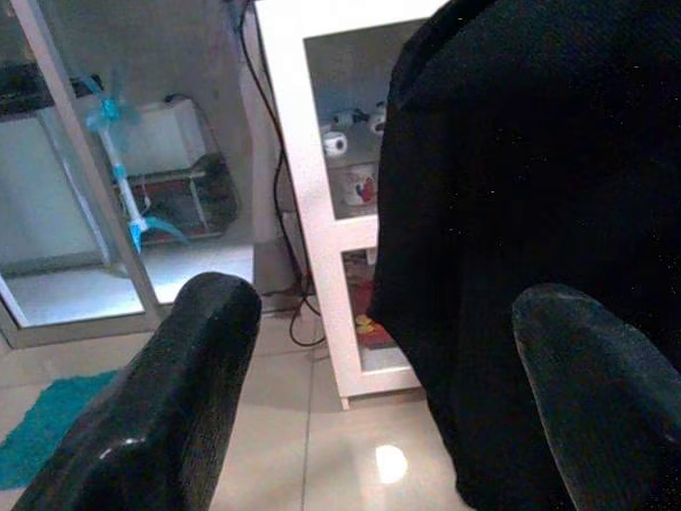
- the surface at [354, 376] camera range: 96.0 cm
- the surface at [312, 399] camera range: 103.5 cm
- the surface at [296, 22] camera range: 67.3 cm
